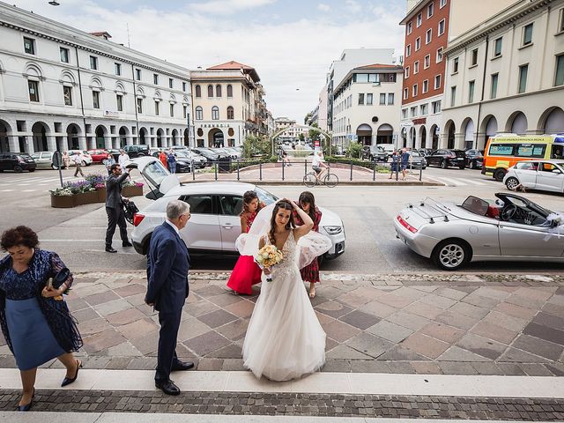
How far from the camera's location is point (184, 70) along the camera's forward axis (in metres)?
61.1

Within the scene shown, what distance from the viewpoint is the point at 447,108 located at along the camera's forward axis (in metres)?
38.3

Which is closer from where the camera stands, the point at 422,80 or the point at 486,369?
the point at 486,369

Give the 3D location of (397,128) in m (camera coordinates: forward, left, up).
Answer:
(54.72, -16.58, 12.00)

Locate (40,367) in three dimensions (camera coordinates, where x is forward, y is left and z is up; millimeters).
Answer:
(3795, 2418, -1555)

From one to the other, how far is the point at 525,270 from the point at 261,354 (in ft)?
18.8

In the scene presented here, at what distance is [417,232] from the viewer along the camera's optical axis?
6.76 meters

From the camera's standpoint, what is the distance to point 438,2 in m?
39.8

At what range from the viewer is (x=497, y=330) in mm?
4477

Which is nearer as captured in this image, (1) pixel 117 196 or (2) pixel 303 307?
(2) pixel 303 307

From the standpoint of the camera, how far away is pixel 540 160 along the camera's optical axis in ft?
54.0

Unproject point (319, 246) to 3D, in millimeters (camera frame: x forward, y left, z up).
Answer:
(4098, -404, -376)

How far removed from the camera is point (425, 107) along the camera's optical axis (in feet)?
146

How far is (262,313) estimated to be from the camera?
11.9 ft

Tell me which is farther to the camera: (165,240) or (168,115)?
(168,115)

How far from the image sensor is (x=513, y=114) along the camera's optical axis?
28.8 meters

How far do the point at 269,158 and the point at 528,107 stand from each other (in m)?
19.6

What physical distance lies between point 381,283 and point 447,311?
1201mm

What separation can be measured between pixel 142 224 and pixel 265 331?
4.18 m

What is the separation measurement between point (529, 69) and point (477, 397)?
3076cm

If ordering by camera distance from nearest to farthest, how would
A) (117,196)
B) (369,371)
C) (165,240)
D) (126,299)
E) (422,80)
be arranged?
(165,240), (369,371), (126,299), (117,196), (422,80)

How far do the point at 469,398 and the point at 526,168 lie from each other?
665 inches

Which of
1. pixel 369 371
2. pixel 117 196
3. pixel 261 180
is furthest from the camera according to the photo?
pixel 261 180
